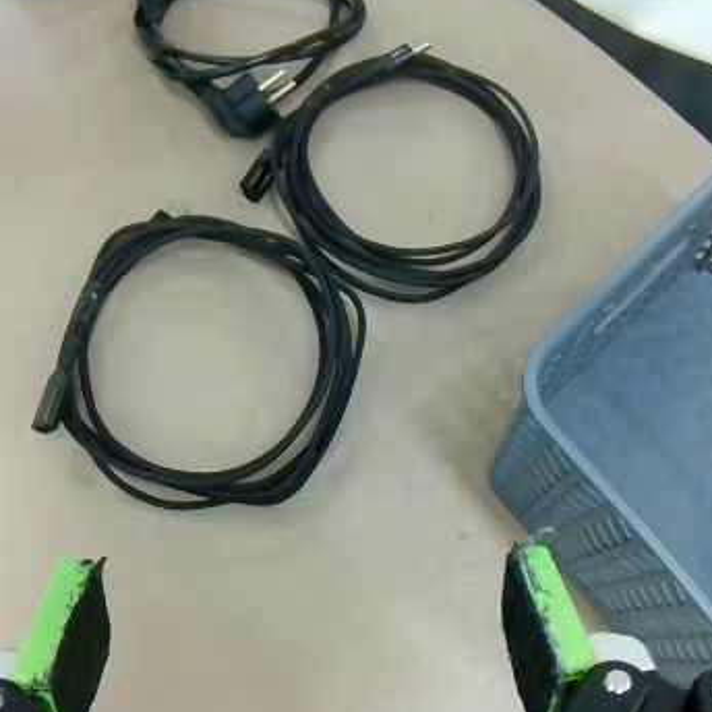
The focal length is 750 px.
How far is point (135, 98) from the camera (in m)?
0.48
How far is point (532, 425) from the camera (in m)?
0.27
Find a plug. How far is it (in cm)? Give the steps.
Position in the image: (239, 104)
Endpoints: (242, 75), (260, 133)
Apparent size = √((260 - 242)² + (133 - 75)²) = 61 px
Actual size ≈ 3.8 cm
Depth = focal length · actual size / apparent size = 750 · 3.8 / 61 = 46.7 cm
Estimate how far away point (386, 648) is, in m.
0.35
